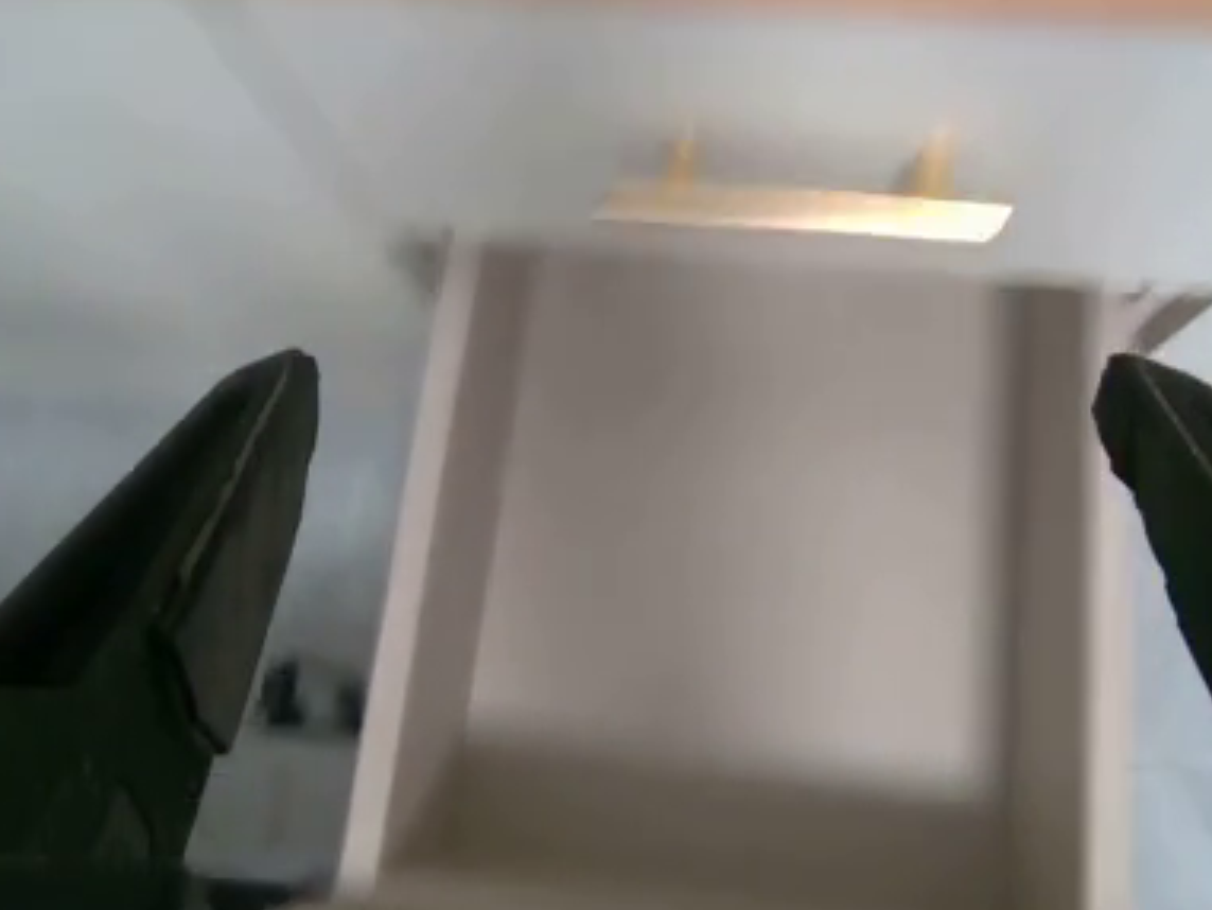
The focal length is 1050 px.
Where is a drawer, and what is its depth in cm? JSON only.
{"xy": [752, 698], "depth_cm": 62.5}
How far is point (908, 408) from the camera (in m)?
0.647
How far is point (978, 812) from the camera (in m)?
0.599
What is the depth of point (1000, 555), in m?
0.622
